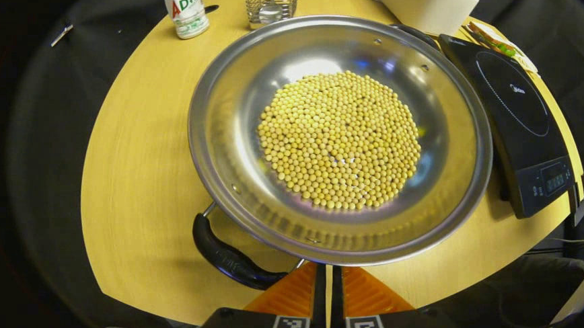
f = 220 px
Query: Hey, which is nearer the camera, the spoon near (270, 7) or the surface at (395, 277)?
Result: surface at (395, 277)
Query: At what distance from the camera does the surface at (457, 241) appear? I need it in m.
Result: 0.176
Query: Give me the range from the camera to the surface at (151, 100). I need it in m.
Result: 0.251
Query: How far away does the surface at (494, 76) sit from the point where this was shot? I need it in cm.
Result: 20.4
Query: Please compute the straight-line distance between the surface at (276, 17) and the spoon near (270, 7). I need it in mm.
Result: 23
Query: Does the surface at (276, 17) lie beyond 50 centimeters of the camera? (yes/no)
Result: No
